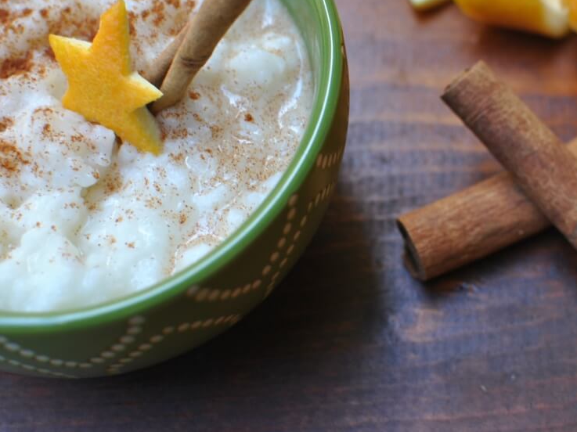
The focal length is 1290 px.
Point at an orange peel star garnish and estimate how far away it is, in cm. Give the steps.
Pixel: (109, 81)
Opposite edges: (85, 41), (148, 152)
Apparent size = √((148 − 85)² + (152 − 41)²) = 128 px
Physical size ≈ 2.6 cm
Distance = focal length × physical size / apparent size = 1290 × 2.6 / 128 = 26.2 cm
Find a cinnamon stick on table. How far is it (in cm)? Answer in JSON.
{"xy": [517, 215], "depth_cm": 30.4}
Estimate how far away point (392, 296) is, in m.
0.299
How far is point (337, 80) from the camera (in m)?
0.257
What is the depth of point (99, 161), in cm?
26.3
